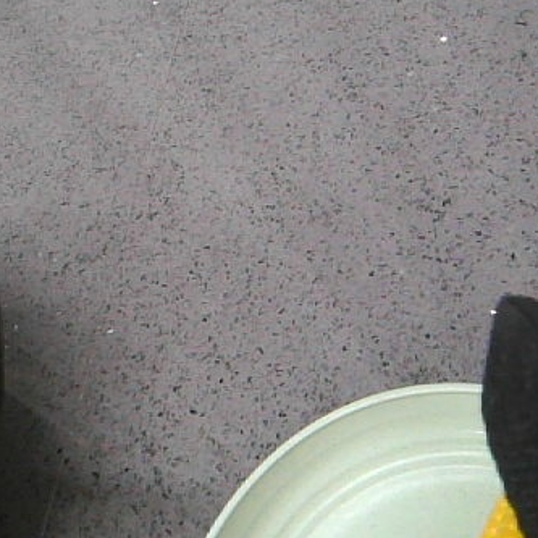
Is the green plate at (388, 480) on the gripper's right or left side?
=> right
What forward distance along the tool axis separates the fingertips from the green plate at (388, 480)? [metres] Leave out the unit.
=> 0.130
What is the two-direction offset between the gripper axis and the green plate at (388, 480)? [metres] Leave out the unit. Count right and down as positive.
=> [0.051, 0.145]
